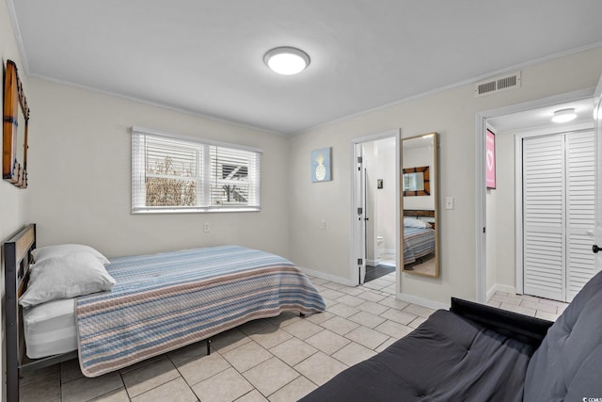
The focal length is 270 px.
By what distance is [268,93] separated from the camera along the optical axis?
3121 millimetres

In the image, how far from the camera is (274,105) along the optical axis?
3498 mm

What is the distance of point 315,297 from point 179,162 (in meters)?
2.48

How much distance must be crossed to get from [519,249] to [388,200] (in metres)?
2.61

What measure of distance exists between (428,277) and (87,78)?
4.28 m

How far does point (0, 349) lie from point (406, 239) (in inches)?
137

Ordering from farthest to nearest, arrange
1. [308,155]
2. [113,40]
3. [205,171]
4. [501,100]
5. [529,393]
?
[308,155] → [205,171] → [501,100] → [113,40] → [529,393]

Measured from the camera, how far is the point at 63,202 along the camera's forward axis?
2.75 metres

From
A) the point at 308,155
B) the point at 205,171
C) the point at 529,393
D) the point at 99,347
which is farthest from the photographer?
the point at 308,155

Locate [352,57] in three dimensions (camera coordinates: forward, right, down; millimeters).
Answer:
(2371, 457, -1274)

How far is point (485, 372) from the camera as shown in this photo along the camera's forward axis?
117 cm

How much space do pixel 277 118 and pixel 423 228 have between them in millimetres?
2539

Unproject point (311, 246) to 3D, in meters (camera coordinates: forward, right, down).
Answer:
(4.53, 0.18, 0.77)

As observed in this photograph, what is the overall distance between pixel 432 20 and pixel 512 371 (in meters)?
2.16

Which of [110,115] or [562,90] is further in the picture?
[110,115]

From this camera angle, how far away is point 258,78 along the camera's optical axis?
274cm

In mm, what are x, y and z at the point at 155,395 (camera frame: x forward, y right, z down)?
(1726, -943, 1263)

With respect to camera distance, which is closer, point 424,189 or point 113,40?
point 113,40

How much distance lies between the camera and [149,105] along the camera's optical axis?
131 inches

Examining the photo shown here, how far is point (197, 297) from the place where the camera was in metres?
2.18

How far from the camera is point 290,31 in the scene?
2.02m

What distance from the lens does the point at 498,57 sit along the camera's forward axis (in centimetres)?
237

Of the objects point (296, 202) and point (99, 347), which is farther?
point (296, 202)
